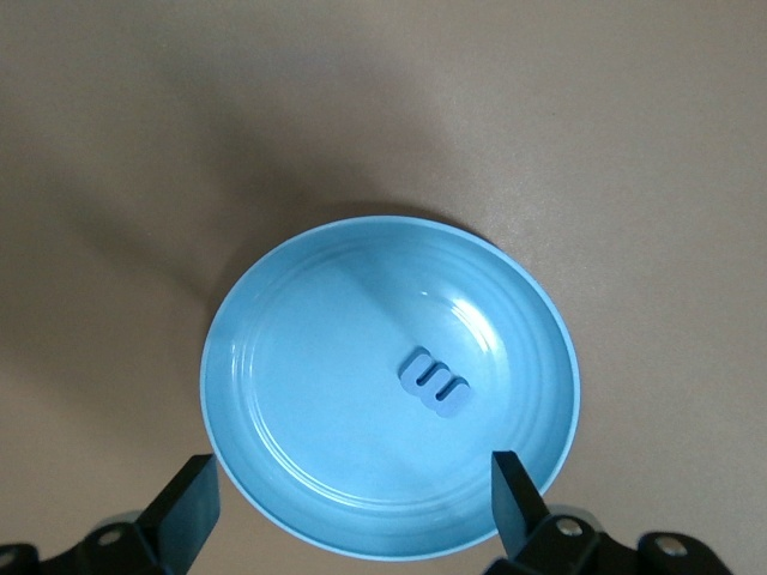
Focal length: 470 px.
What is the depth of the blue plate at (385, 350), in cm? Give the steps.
Physical size ≈ 19.3 cm
Edges: (201, 388), (578, 388)
Size in the image = 578 − 201 = 377 px
Depth = focal length × physical size ÷ size in the image = 470 × 19.3 ÷ 377 = 24.1 cm
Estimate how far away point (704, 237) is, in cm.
23.5
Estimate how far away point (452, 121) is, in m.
0.23
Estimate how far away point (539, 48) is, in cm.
21.7
